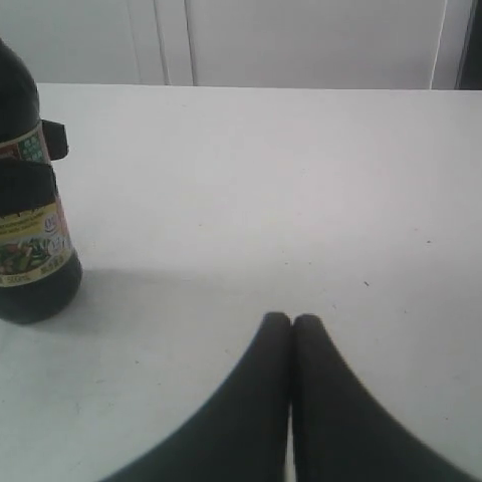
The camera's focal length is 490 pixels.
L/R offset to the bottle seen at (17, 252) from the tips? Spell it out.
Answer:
left: sixteen centimetres
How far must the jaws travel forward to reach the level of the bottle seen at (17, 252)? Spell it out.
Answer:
eighteen centimetres
